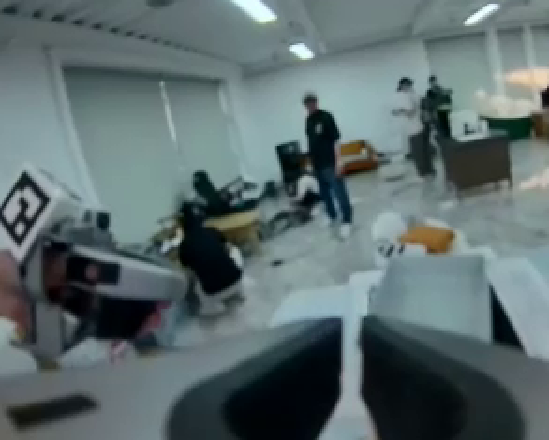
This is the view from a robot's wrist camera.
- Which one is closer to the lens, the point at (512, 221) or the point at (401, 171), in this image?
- the point at (512, 221)
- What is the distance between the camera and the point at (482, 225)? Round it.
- ~2.4 meters
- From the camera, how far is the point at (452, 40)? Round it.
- ~3.8 meters
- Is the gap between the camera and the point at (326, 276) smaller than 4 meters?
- yes
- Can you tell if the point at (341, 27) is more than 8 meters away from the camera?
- no
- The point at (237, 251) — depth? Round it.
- ~2.9 meters
